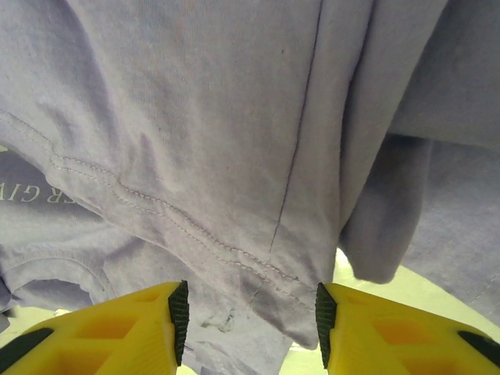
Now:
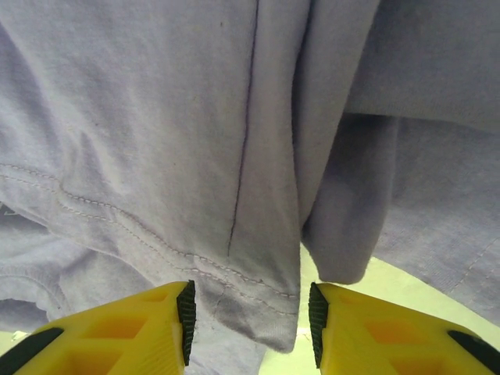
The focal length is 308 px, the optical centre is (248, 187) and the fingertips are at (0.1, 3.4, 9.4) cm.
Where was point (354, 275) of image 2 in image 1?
[385, 276]
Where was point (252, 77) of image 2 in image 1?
[307, 99]
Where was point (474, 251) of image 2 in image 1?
[496, 266]
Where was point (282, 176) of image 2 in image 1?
[327, 186]
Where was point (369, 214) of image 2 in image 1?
[401, 223]
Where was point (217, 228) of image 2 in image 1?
[262, 227]
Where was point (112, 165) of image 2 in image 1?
[167, 165]
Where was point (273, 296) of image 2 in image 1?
[306, 293]
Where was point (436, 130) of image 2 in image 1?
[466, 153]
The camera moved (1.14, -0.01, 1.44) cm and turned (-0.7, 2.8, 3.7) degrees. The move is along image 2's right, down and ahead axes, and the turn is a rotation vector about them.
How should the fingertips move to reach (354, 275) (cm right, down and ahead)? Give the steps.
Same point in image 1: (385, 276)
Lens distortion: small
Without the rotation = (385, 276) rotated by (0.7, -2.8, -3.7) degrees = (372, 262)
Shift in x = 372 - 354 = 18 px
Pixels from centre = 372 - 248 = 124 px
Depth = (focal length * move right - pixels from centre * move ahead) / shift = (308 * 1.14 - 124 * 1.44) / 18 = (351.12 - 178.56) / 18 = 172.56 / 18 = 9.6 cm
Right of the camera = (x - centre x) * depth / focal length = (354 - 248) * 9.6 / 308 = 3.3 cm
Down from the camera = (y - centre y) * depth / focal length = (275 - 187) * 9.6 / 308 = 2.7 cm
From the fingertips = (right, down, depth) - fingertips = (3.3, 2.7, 9.6) - (0.1, 3.4, 9.4) = (3.2, -0.7, 0.2) cm
Between the fingers? maybe
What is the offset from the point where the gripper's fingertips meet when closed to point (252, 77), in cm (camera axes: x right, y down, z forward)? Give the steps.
Same point in image 1: (307, 99)
Lens distortion: small
Without the rotation = (307, 99) rotated by (0.7, -2.8, -3.7) degrees = (286, 92)
Shift in x = 286 - 252 = 34 px
Pixels from centre = 286 - 248 = 38 px
Depth = (focal length * move right - pixels from centre * move ahead) / shift = (308 * 1.14 - 38 * 1.44) / 34 = (351.12 - 54.72) / 34 = 296.4 / 34 = 8.7 cm
Right of the camera = (x - centre x) * depth / focal length = (252 - 248) * 8.7 / 308 = 0.1 cm
Down from the camera = (y - centre y) * depth / focal length = (77 - 187) * 8.7 / 308 = -3.1 cm
From the fingertips = (right, down, depth) - fingertips = (0.1, -3.1, 8.7) - (0.1, 3.4, 9.4) = (0.0, -6.5, -0.7) cm
Between the fingers? no
